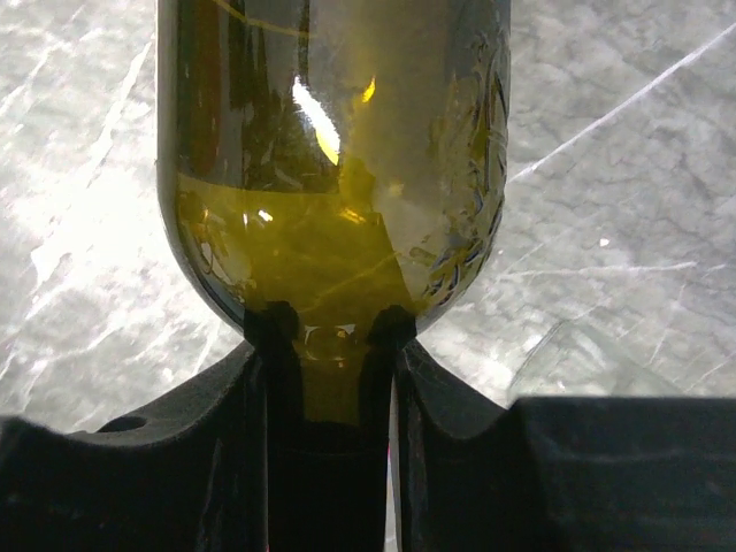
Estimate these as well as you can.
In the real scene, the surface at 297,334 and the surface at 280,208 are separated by 2.5 cm, point to point.
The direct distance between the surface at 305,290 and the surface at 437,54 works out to 4.6 cm.
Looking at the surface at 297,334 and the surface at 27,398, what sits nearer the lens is the surface at 297,334.
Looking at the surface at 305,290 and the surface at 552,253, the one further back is the surface at 552,253.
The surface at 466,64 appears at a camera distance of 8.6 cm.
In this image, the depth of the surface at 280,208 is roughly 8.5 cm.
